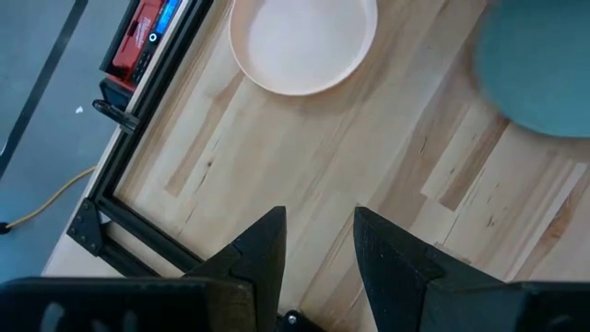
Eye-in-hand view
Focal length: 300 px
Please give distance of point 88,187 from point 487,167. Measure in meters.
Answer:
0.534 m
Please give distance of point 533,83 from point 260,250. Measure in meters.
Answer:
0.392 m
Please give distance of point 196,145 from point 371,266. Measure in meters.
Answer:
0.365 m
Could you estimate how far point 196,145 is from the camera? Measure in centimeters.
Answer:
41.0 cm
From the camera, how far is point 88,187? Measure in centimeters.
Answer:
43.6 cm
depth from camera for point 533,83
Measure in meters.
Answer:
0.329 m
